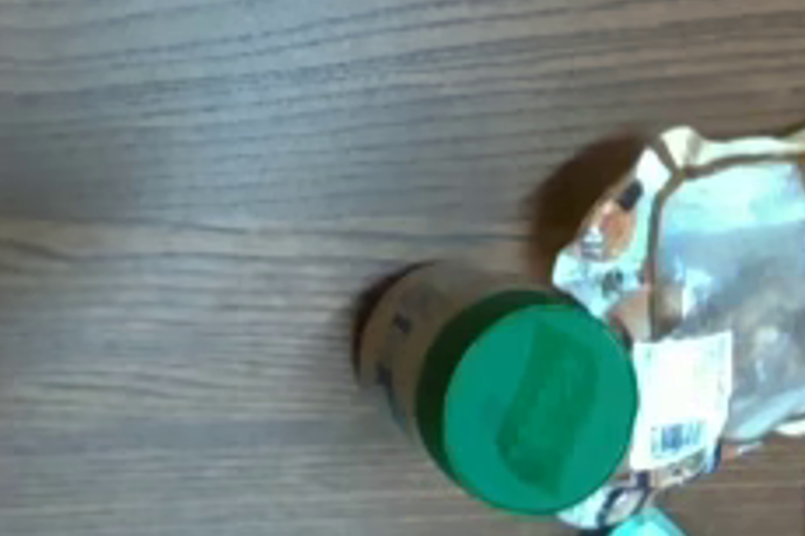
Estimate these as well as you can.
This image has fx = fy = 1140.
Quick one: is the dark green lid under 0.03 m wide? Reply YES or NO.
NO
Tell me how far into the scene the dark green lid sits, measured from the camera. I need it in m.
Close to 0.338 m.
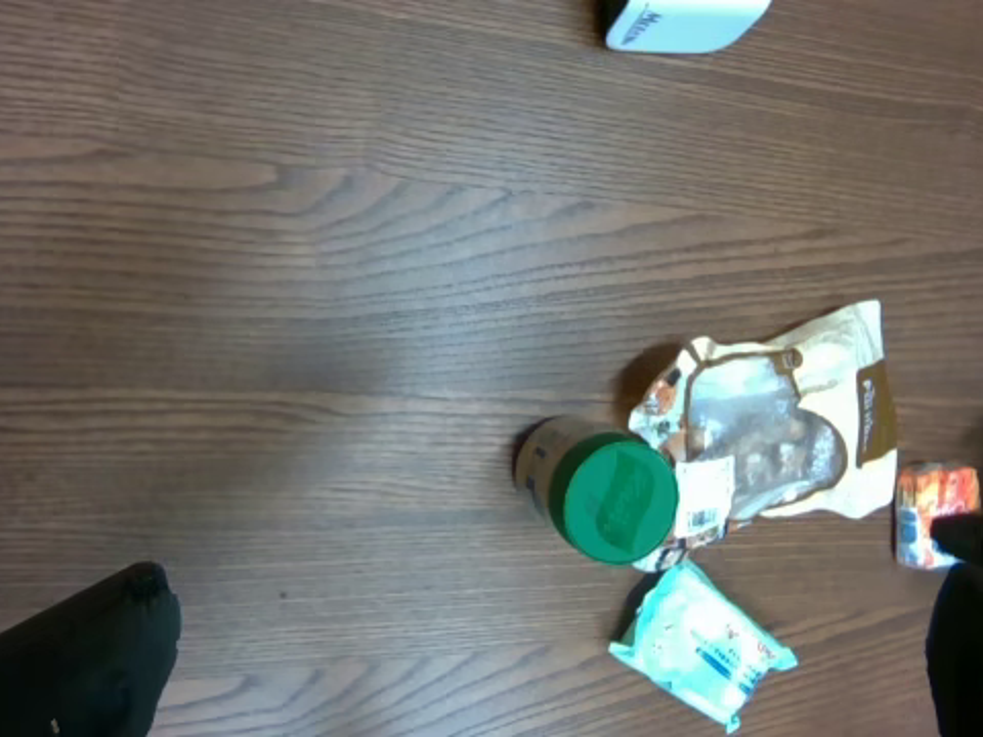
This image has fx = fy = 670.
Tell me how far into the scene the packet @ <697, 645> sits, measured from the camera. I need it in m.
Close to 0.435 m.
